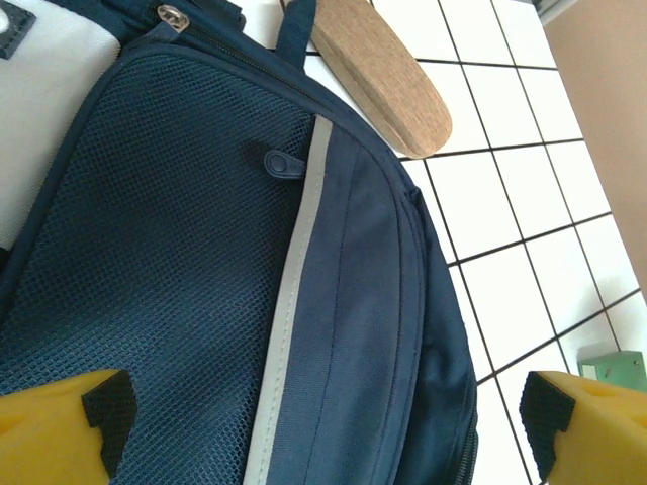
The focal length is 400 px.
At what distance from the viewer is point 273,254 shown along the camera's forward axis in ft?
0.60

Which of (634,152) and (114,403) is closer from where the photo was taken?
(114,403)

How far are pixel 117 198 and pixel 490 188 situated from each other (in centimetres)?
34.9

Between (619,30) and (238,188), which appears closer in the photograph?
(238,188)

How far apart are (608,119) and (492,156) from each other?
25.7 centimetres

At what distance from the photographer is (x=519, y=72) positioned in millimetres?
476

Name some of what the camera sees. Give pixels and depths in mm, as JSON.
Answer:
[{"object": "case", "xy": [384, 70], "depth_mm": 325}]

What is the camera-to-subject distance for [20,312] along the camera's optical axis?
135 millimetres

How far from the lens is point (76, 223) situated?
0.491 ft

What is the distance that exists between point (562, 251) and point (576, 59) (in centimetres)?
31.6

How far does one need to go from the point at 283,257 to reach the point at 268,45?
204mm

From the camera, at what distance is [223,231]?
0.17 meters

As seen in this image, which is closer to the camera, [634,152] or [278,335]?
[278,335]

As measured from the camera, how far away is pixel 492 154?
41.3 cm

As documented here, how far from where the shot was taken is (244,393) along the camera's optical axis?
16.0 cm

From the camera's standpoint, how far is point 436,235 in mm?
252

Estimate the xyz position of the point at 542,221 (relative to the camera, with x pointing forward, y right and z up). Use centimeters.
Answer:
(42.7, 23.7, 2.5)

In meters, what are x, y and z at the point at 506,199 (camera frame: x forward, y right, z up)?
(0.406, 0.189, 0.046)
